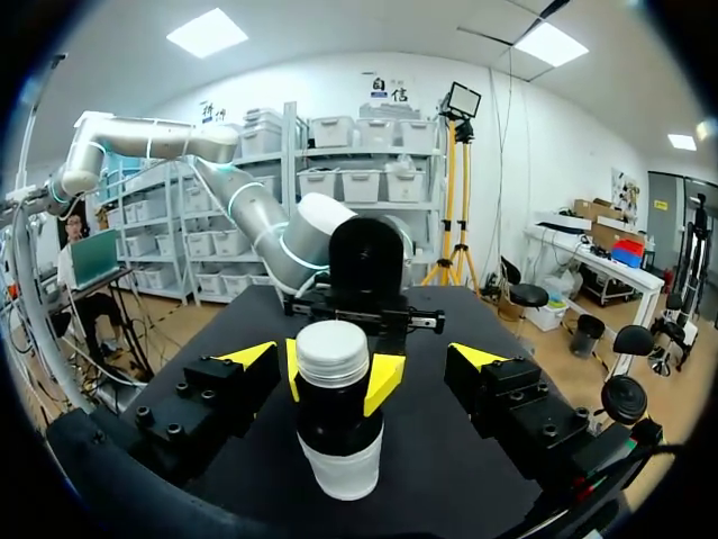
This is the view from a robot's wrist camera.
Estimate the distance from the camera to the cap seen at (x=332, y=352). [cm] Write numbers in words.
eleven centimetres
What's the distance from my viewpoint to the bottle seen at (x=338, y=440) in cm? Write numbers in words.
twelve centimetres
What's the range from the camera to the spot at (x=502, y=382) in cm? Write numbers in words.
six centimetres
